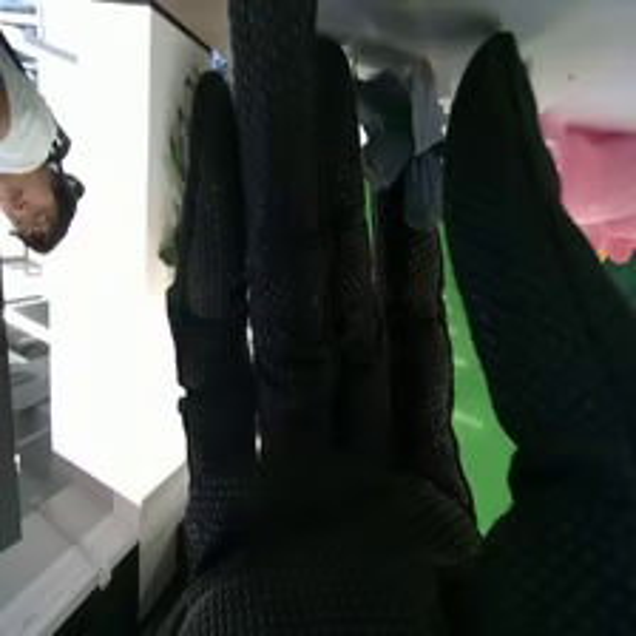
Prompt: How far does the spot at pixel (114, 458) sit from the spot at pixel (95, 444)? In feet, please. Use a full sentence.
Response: The segment joining the spot at pixel (95, 444) and the spot at pixel (114, 458) has a length of 0.5 ft.

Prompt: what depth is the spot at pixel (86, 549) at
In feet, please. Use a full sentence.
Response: The distance from the camera to the spot at pixel (86, 549) is 7.5 ft.

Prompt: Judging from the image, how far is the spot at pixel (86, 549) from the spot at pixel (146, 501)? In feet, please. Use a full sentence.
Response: The real-world distance between the spot at pixel (86, 549) and the spot at pixel (146, 501) is approximately 1.4 ft.

